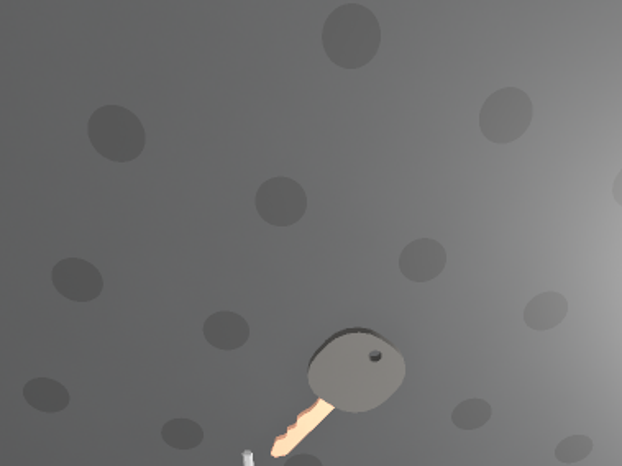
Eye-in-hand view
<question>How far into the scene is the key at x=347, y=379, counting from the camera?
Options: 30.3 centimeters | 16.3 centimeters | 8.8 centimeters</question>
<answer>16.3 centimeters</answer>
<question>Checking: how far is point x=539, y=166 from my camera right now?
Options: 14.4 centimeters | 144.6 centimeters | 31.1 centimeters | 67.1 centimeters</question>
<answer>14.4 centimeters</answer>
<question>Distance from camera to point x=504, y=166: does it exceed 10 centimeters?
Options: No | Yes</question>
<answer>Yes</answer>
